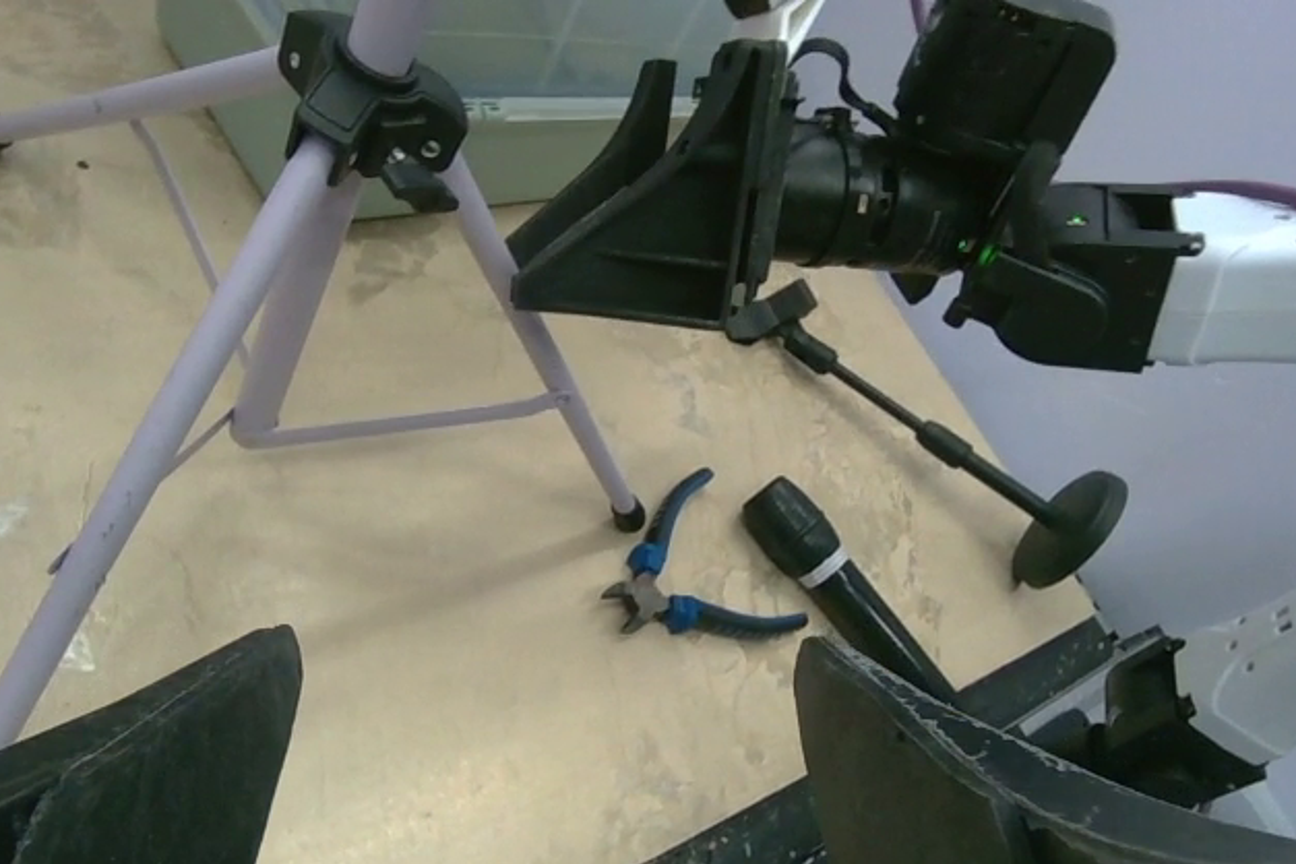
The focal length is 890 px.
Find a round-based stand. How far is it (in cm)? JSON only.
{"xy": [1063, 538], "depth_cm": 69.5}
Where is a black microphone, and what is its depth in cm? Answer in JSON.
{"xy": [788, 526], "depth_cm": 58.4}
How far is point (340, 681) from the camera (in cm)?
42.3
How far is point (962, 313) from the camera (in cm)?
38.0
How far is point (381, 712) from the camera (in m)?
0.425
